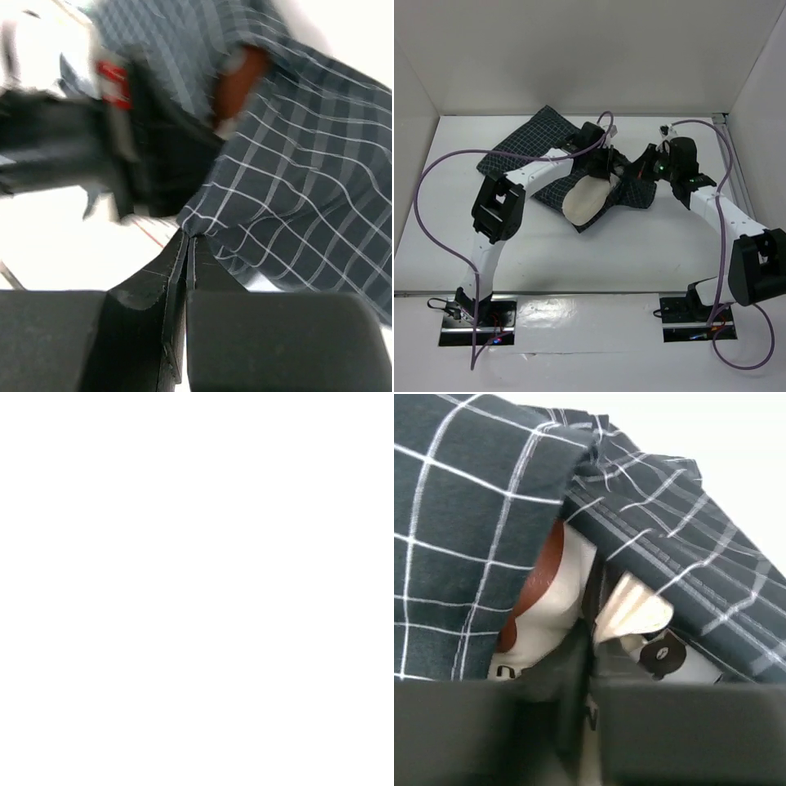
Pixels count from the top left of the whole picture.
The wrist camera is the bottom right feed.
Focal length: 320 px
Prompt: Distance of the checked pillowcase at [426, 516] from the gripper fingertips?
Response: 8.8 centimetres

